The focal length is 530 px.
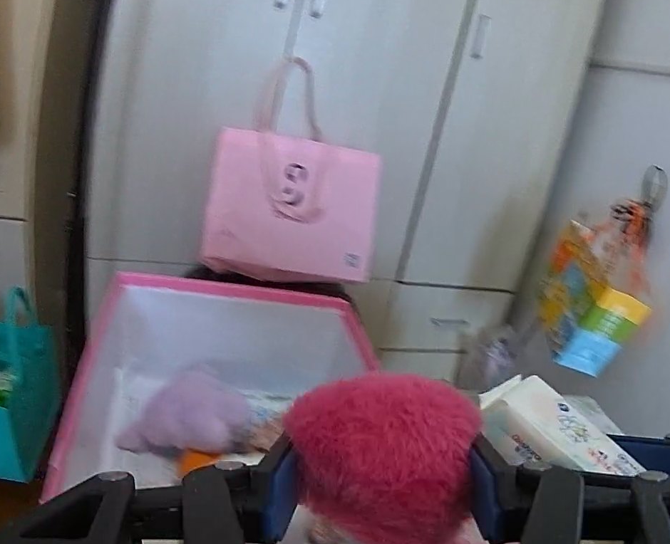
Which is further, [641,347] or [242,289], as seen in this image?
[641,347]

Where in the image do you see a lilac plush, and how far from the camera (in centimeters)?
(191, 414), 35.1 centimeters

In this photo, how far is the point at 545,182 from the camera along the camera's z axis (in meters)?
1.244

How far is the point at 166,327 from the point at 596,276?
79.3 cm

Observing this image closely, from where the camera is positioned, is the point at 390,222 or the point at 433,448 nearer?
the point at 433,448

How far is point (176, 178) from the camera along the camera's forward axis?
1.021m

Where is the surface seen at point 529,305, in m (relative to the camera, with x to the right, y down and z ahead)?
(0.497, 0.082, 1.304)

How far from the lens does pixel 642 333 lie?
901mm

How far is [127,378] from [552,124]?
43.76 inches

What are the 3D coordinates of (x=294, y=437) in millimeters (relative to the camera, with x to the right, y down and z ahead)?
(-11, 43, 136)

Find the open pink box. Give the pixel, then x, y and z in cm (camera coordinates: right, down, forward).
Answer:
(230, 300), at (-9.0, 2.3, 45.1)

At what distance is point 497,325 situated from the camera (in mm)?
1393

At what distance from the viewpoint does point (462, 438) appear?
0.129 meters

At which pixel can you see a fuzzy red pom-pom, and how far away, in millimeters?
[383, 456], 123 millimeters

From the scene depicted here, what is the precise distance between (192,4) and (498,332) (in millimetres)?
1077

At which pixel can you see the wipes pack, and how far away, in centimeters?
[551, 428], 18.6 centimeters

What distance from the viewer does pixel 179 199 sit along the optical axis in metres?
1.040

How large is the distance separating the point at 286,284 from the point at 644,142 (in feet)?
2.656

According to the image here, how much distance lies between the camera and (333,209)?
1001 mm

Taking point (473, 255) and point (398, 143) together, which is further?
point (473, 255)

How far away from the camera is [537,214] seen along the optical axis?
50.21 inches
